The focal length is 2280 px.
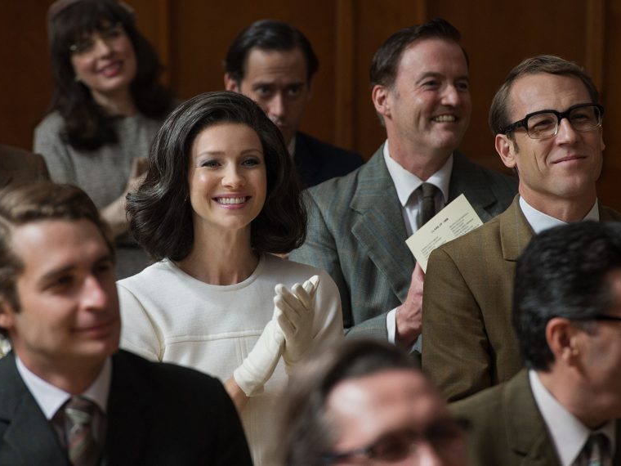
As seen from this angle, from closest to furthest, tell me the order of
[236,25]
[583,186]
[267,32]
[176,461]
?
[176,461] < [583,186] < [267,32] < [236,25]

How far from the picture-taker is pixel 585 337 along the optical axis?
3667mm

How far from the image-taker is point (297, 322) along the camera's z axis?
16.0ft

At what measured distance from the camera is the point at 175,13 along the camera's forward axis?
9.31 meters

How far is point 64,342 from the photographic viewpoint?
344cm

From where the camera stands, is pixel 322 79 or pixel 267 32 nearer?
pixel 267 32

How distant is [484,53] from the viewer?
9513mm

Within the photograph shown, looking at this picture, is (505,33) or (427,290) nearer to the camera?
(427,290)

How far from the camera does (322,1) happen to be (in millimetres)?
9445

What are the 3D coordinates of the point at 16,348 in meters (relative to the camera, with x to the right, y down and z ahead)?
(-0.46, 0.18, 3.60)

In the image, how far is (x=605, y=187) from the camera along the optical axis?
978 centimetres

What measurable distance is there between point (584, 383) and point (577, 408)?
6 centimetres

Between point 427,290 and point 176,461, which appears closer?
point 176,461

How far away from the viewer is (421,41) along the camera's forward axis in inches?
263

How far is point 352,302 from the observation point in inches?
239

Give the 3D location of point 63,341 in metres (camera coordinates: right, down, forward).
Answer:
(-0.37, 0.16, 3.44)

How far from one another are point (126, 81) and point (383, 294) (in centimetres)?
210

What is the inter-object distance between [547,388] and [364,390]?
865 millimetres

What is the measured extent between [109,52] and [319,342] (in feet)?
9.41

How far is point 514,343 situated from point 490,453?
3.70 feet

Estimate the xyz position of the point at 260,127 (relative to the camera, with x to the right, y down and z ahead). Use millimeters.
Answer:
(-118, -248, 5340)

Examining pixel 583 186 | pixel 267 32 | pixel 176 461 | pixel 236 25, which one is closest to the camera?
pixel 176 461

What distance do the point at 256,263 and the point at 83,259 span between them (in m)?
1.94
